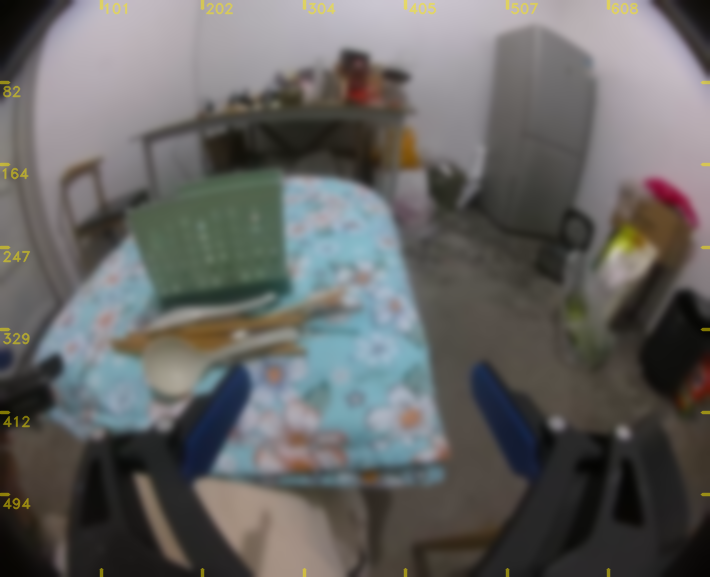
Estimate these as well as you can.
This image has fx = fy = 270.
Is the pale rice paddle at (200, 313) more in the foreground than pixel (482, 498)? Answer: Yes.
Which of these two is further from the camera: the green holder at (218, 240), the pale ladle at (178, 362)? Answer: The green holder.
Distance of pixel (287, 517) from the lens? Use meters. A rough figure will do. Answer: 0.17 meters.
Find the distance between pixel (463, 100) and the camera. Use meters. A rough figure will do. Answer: 1.69 meters.
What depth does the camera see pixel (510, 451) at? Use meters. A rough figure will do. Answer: 0.07 meters.
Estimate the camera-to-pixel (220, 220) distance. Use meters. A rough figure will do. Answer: 0.25 meters.
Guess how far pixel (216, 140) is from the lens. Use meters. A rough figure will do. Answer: 1.39 meters.
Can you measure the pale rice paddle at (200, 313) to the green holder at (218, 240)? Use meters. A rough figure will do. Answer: 0.08 meters.
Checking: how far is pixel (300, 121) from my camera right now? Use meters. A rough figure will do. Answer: 1.58 meters.
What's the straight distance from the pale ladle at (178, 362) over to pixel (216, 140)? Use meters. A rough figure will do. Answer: 1.77 meters.
